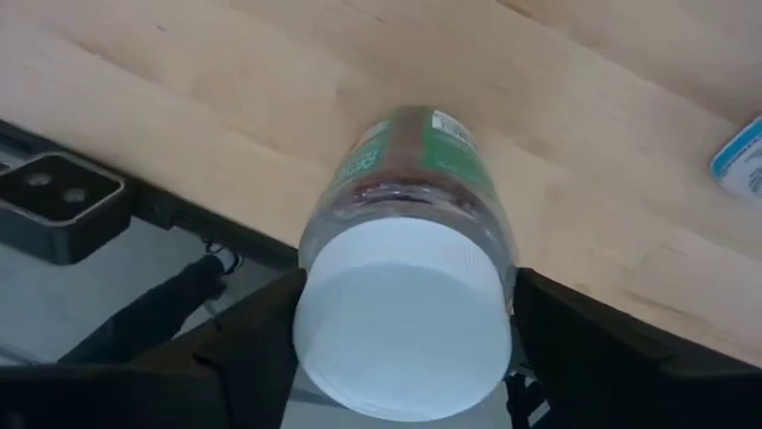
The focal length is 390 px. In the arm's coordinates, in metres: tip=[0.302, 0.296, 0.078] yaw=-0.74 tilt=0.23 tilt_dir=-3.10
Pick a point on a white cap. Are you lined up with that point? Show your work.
White cap: pixel (403, 331)
Going straight down, the gripper lands at: (415, 283)
Offset right in the picture ≈ 0.000 m
Offset up in the picture ≈ 0.009 m (measured parallel to the ground, though from here the point appears below the landing spot)
Picture right, in the arm's axes = (cos(yaw), sin(yaw)) = (cos(-0.74), sin(-0.74)) = (0.738, -0.674)
Picture up, in the arm's axes = (-sin(yaw), cos(yaw)) = (0.674, 0.738)
Move = offset right × picture right + offset up × picture up = 0.000 × (0.738, -0.674) + 0.009 × (0.674, 0.738) = (0.006, 0.007) m
New position = tip + move = (0.302, 0.296) + (0.006, 0.007) = (0.308, 0.303) m
Distance to move = √(0.006² + 0.007²) = 0.009 m
Lined up (within 0.02 m)? 0.009 < 0.02, so yes
